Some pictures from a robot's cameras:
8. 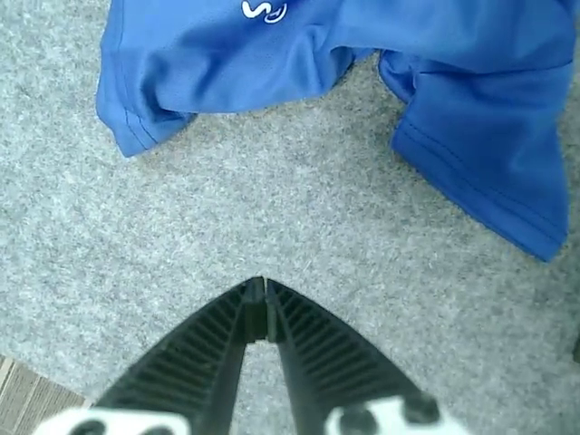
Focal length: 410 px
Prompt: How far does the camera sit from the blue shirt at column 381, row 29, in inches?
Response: 6.1 in

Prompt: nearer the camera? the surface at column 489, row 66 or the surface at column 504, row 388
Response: The surface at column 489, row 66

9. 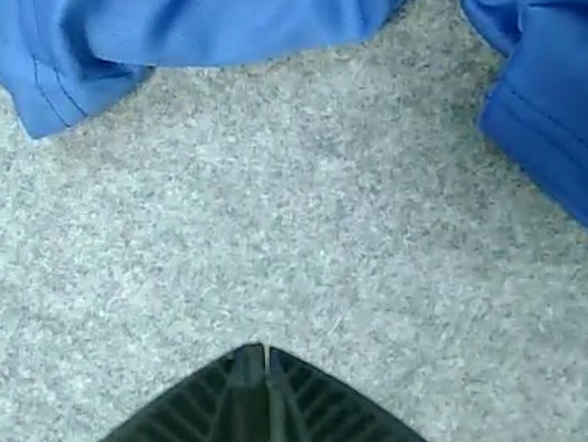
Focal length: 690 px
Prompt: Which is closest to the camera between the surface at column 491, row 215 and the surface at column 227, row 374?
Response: The surface at column 227, row 374

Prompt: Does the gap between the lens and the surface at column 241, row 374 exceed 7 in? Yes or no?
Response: No

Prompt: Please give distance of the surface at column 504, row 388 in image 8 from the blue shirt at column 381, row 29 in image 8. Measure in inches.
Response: 7.9 in

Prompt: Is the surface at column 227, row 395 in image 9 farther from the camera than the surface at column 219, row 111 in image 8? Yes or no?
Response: No

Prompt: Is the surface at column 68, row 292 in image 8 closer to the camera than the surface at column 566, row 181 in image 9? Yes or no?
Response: No

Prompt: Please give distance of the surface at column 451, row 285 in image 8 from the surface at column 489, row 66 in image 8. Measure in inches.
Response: 4.6 in

